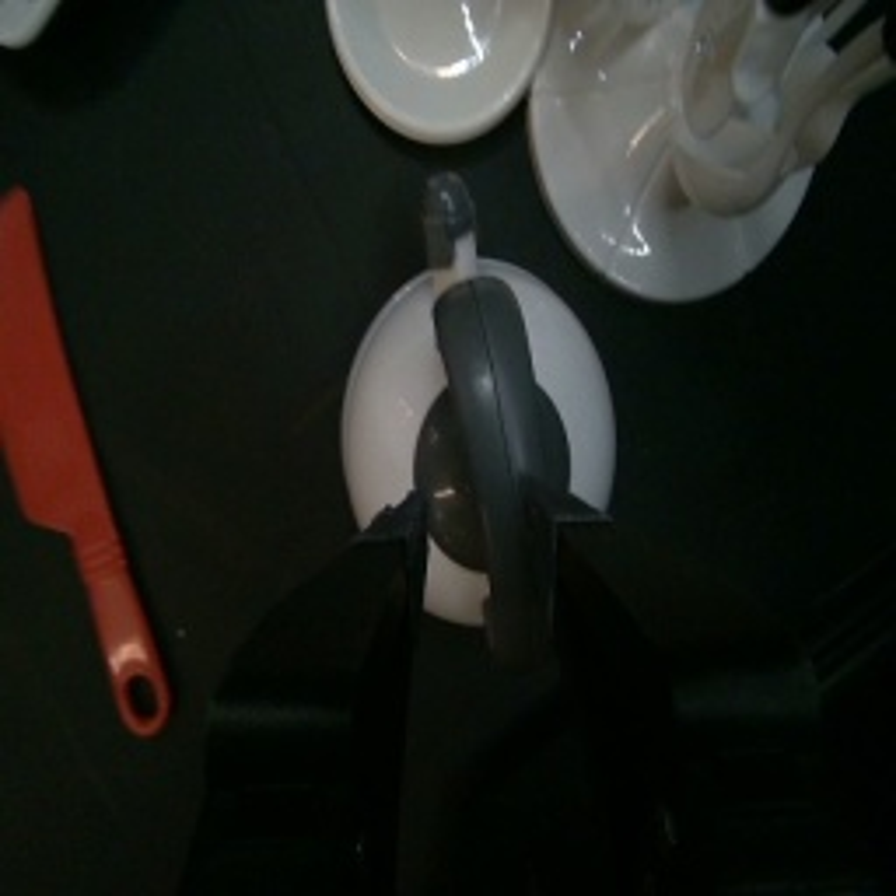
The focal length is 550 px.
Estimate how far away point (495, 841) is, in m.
0.243
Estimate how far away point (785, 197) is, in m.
0.223
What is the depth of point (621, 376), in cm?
23.4
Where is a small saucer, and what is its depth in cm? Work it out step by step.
Location: (439, 43)
Endpoints: (344, 73), (530, 73)
Size in the image = 530 − 344 = 186 px
Physical size ≈ 7.4 cm
Distance from the camera = focal length × physical size / size in the image = 550 × 7.4 / 186 = 21.9 cm
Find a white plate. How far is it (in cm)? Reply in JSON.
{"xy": [603, 169], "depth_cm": 22.1}
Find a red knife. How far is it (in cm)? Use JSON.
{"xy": [82, 456], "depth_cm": 23.9}
